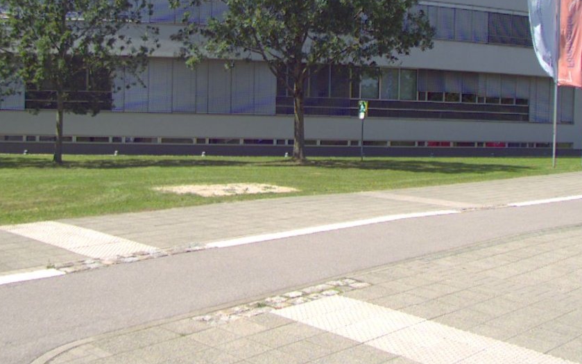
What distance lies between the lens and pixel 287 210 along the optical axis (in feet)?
37.3

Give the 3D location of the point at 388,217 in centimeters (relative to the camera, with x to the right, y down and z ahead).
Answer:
(149, 53, 1095)

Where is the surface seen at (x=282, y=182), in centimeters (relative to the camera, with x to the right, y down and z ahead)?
(-22, -1, 1612)

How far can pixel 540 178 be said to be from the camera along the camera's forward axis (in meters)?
20.7

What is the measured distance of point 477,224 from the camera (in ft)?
35.5

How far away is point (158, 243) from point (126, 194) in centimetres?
449

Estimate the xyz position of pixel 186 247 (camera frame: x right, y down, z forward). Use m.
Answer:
(-1.20, 0.72, 7.80)

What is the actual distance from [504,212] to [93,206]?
700 centimetres

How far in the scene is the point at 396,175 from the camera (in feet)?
63.5

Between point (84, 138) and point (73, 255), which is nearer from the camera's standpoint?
point (73, 255)

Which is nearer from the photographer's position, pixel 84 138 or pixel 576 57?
pixel 576 57

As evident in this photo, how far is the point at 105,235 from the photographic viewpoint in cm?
839

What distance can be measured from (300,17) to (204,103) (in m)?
12.8

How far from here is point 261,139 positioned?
3513 cm

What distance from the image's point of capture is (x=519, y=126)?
42.3 meters

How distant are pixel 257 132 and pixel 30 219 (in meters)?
25.8

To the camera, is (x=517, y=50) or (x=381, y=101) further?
(x=517, y=50)

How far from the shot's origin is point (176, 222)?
9685 millimetres

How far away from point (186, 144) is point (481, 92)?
57.7 feet

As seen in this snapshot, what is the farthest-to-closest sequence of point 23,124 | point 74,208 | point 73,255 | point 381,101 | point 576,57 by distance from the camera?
point 381,101, point 23,124, point 576,57, point 74,208, point 73,255

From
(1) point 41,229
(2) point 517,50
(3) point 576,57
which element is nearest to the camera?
(1) point 41,229

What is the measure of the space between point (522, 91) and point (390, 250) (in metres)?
36.7

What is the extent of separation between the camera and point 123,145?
3325 centimetres
